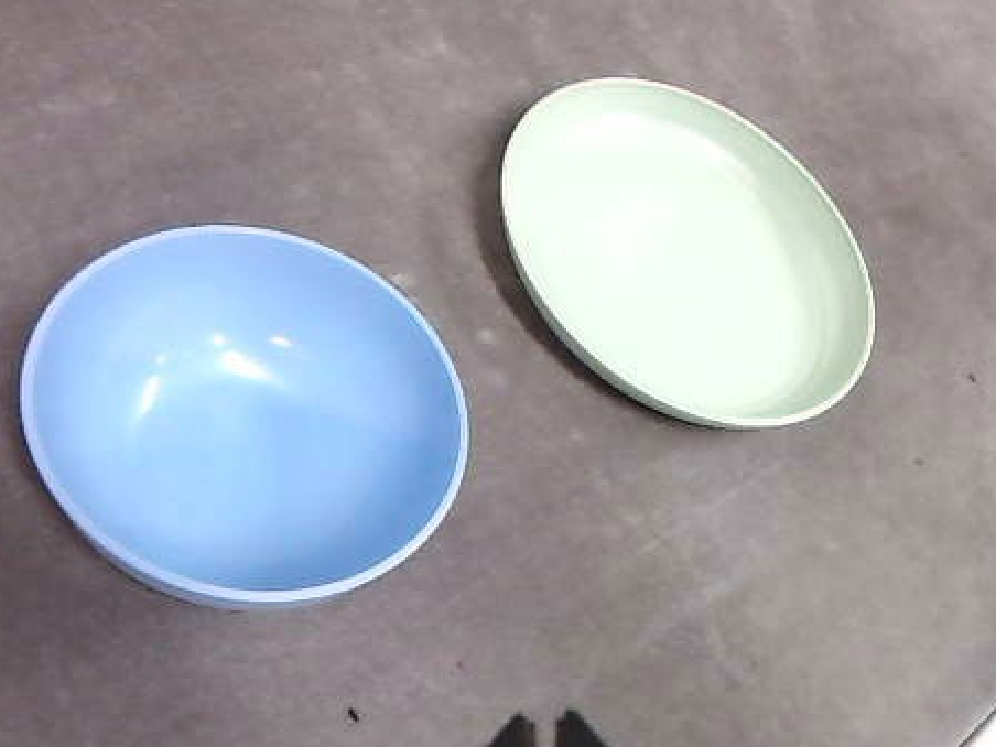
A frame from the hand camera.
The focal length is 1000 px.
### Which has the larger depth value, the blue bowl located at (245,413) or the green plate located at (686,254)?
The green plate.

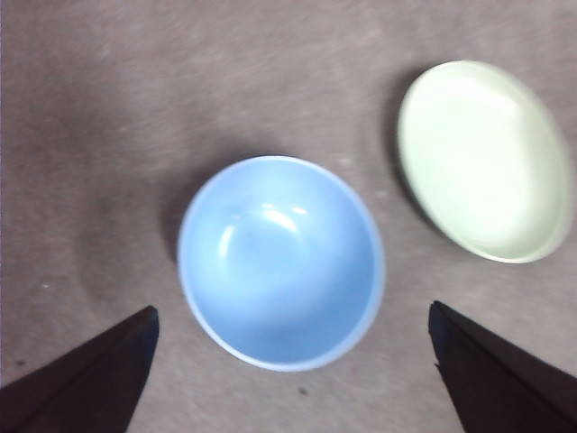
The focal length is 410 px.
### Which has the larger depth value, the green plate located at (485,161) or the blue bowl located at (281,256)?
The green plate.

